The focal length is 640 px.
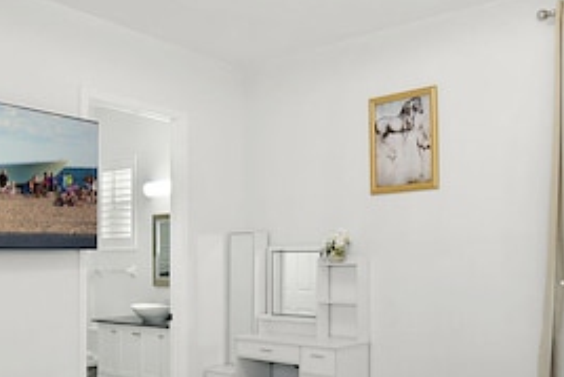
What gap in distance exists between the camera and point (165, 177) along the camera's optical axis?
6.31 meters

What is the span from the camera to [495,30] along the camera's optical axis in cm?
390

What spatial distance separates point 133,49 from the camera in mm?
4511

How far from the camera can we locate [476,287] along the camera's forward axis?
12.5ft

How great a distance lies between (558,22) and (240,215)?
272cm

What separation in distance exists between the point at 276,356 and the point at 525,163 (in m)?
2.08

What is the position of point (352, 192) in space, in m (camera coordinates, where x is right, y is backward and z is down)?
(0.51, -4.53, 0.04)

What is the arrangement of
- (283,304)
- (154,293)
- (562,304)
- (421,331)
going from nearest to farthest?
(562,304)
(421,331)
(283,304)
(154,293)

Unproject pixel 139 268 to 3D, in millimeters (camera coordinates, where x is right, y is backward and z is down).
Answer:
(-1387, -6454, 809)

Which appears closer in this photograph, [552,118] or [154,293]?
[552,118]

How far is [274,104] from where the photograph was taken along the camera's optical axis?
5108 mm

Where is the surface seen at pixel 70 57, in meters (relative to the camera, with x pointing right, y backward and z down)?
(-1.27, -4.15, -0.77)

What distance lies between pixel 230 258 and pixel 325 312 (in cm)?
95

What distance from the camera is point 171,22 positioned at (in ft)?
14.3

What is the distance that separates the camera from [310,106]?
15.9 feet

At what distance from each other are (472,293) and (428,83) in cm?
139

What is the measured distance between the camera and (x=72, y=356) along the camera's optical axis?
3.99 m

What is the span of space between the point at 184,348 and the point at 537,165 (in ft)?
8.97

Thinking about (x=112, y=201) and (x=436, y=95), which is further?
(x=112, y=201)

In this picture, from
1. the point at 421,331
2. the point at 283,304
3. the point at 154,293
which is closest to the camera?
the point at 421,331

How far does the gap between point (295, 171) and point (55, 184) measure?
176cm

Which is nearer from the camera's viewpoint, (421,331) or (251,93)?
(421,331)

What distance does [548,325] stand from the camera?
335 centimetres
